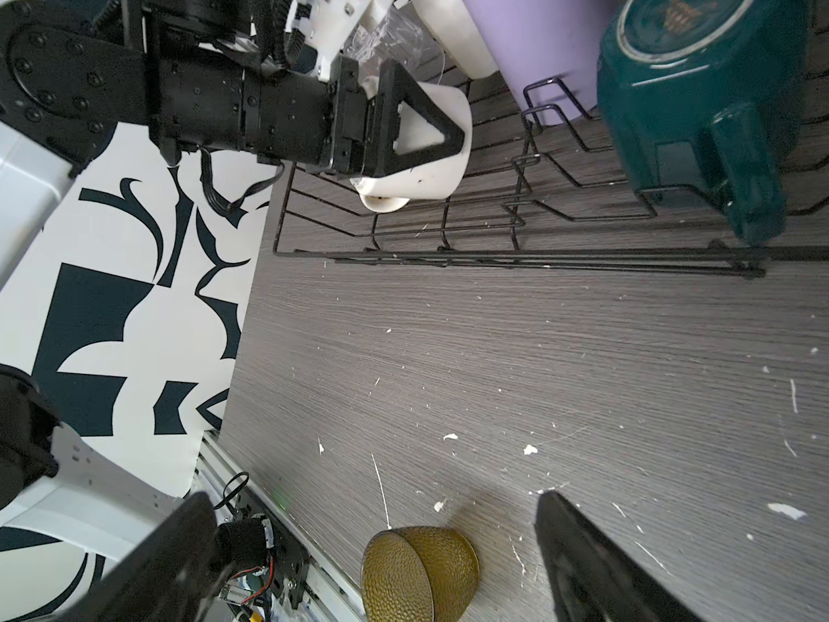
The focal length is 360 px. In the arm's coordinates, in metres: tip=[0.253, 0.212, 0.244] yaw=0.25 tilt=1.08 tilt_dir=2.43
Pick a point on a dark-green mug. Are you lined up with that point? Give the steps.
Dark-green mug: at (703, 43)
Going straight down, the gripper lands at: (634, 469)
Gap right in the image: about 0.088 m
Gap up in the image: about 0.152 m
Image right, in the arm's axes = (cos(yaw), sin(yaw)) = (cos(0.25), sin(0.25)) = (0.969, 0.247)
Image up, in the arm's axes = (-sin(yaw), cos(yaw)) = (-0.247, 0.969)
Move = gap right * image right + gap up * image up = 0.088 * (0.969, 0.247) + 0.152 * (-0.247, 0.969) = (0.048, 0.169) m
New position = tip + move = (0.253, 0.212) + (0.048, 0.169) = (0.301, 0.381) m
Distance to move = sqrt(0.048^2 + 0.169^2) = 0.176 m
Lined up (within 0.02 m)? 0.176 >= 0.02, so no
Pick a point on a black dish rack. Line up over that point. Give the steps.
Black dish rack: at (545, 207)
Going straight down, the gripper lands at: (634, 469)
Gap right in the image: about -0.019 m
Gap up in the image: about 0.184 m
Image right, in the arm's axes = (cos(yaw), sin(yaw)) = (cos(0.25), sin(0.25)) = (0.969, 0.247)
Image up, in the arm's axes = (-sin(yaw), cos(yaw)) = (-0.247, 0.969)
Move = gap right * image right + gap up * image up = -0.019 * (0.969, 0.247) + 0.184 * (-0.247, 0.969) = (-0.064, 0.174) m
New position = tip + move = (0.253, 0.212) + (-0.064, 0.174) = (0.189, 0.386) m
Distance to move = sqrt((-0.064)^2 + 0.174^2) = 0.185 m
Lined up already (within 0.02 m)? 0.185 >= 0.02, so no
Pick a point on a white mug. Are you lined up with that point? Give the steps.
White mug: at (430, 180)
Going straight down, the gripper lands at: (634, 469)
Gap right in the image: about -0.073 m
Gap up in the image: about 0.196 m
Image right, in the arm's axes = (cos(yaw), sin(yaw)) = (cos(0.25), sin(0.25)) = (0.969, 0.247)
Image up, in the arm's axes = (-sin(yaw), cos(yaw)) = (-0.247, 0.969)
Move = gap right * image right + gap up * image up = -0.073 * (0.969, 0.247) + 0.196 * (-0.247, 0.969) = (-0.119, 0.172) m
New position = tip + move = (0.253, 0.212) + (-0.119, 0.172) = (0.134, 0.384) m
Distance to move = sqrt((-0.119)^2 + 0.172^2) = 0.209 m
Lined up (within 0.02 m)? 0.209 >= 0.02, so no
